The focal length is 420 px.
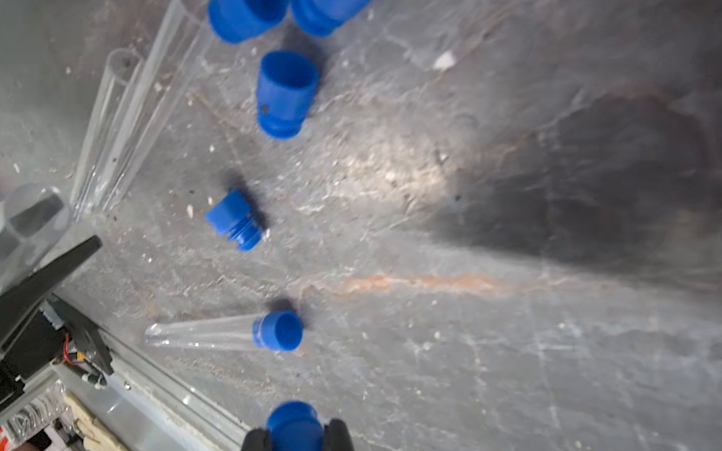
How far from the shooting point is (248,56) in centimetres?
12.3

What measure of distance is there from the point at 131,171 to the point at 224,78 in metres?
0.10

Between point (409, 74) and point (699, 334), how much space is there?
8.0 cm

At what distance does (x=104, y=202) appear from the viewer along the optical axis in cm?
22.9

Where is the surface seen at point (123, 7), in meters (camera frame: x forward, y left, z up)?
(0.141, 0.088, 0.075)

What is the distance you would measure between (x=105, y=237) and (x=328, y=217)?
19.8 cm

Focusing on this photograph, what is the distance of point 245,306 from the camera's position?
19.8cm

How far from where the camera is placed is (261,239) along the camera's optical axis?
16.3 centimetres

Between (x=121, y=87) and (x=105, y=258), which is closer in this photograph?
(x=121, y=87)

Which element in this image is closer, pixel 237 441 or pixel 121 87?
pixel 121 87

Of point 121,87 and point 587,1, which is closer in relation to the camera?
point 587,1

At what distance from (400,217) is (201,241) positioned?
0.363 ft

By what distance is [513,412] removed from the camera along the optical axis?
0.14m

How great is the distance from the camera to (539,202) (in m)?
0.10

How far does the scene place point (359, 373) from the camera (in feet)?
0.57

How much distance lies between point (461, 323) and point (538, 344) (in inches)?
0.80

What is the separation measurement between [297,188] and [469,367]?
0.08m

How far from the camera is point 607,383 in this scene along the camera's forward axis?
4.59 inches

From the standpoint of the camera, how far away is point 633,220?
0.10 m

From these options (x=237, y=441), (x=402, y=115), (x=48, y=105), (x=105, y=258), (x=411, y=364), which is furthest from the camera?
(x=237, y=441)

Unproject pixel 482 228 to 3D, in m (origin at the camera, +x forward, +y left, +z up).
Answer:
(0.113, -0.029, -0.001)

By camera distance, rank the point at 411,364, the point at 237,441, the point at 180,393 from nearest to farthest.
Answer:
the point at 411,364, the point at 237,441, the point at 180,393

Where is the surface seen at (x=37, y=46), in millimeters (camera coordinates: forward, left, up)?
(187, 164, 85)
